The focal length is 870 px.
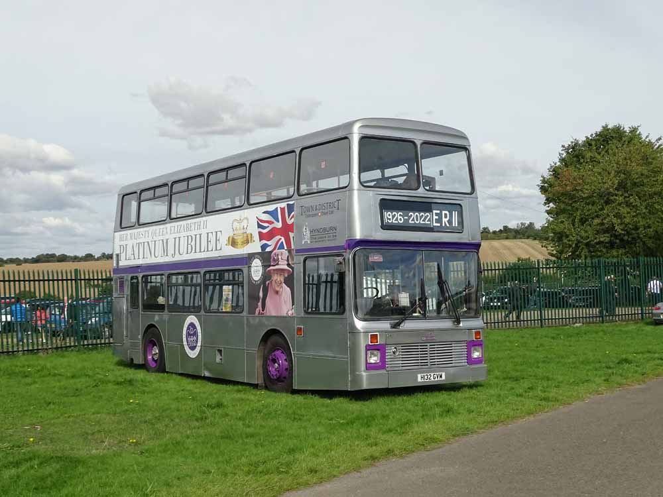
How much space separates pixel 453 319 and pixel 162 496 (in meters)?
7.18

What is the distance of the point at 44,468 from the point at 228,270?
26.1ft

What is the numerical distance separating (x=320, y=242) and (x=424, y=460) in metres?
5.38

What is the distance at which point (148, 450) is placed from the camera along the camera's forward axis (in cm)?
927

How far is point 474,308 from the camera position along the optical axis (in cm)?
1377

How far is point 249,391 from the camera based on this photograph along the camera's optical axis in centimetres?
1469

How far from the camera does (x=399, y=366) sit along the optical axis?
42.6ft

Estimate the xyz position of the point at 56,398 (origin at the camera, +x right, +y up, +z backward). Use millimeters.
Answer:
(-4530, -2470, -14266)

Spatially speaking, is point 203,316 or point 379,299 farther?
point 203,316

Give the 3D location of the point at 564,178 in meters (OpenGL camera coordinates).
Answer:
(13.65, 4.10, -50.81)

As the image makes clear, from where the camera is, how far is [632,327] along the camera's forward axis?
2712cm

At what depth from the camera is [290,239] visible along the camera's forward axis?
1408cm

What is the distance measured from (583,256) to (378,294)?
35.2m

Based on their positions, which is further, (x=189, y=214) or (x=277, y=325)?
(x=189, y=214)

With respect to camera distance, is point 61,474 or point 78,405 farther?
point 78,405

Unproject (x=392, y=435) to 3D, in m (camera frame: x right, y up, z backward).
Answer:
(0.69, -2.12, -9.85)

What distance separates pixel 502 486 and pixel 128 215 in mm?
14469

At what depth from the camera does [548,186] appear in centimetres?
5719

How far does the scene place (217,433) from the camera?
33.2 feet

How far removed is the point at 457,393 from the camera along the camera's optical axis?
13.4m

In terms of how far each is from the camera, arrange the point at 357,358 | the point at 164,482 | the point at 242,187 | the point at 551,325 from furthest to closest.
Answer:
the point at 551,325 → the point at 242,187 → the point at 357,358 → the point at 164,482

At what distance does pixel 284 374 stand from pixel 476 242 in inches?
149

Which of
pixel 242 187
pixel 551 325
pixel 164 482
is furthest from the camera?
pixel 551 325
